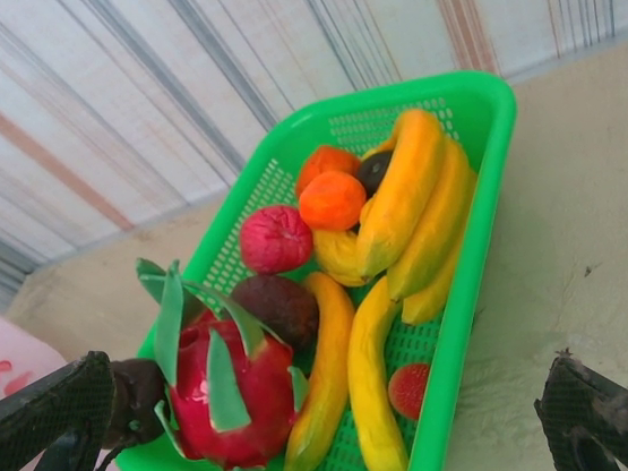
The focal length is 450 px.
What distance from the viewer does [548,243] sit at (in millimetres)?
349

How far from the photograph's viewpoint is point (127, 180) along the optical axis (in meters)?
0.71

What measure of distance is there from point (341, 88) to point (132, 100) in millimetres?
278

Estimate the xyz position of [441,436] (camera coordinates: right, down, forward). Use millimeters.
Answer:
(63, 99, 219)

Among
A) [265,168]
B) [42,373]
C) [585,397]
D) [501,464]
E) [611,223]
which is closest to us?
[585,397]

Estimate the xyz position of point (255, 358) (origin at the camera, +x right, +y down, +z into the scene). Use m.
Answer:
(-0.039, 0.082, 0.301)

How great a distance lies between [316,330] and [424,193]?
5.92 inches

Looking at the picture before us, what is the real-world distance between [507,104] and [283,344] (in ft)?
0.81

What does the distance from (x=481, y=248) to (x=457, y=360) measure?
70mm

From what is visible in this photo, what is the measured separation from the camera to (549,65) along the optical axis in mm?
497

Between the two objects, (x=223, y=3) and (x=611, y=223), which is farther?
(x=223, y=3)

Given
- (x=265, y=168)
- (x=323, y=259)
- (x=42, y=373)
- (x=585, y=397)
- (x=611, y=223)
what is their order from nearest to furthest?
(x=585, y=397) → (x=611, y=223) → (x=323, y=259) → (x=265, y=168) → (x=42, y=373)

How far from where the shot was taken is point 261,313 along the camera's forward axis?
14.70 inches

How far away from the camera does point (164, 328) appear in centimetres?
27.7

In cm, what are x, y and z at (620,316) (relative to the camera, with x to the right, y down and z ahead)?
(20.6, 5.4, 29.3)

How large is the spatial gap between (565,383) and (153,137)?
64.1cm

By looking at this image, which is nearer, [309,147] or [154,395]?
[154,395]

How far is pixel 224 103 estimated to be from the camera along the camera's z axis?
584mm

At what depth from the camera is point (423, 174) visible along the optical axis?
31.4cm

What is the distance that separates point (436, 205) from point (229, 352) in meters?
0.17

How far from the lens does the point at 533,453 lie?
0.27m

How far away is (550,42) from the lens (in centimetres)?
48.5

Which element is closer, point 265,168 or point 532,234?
point 532,234
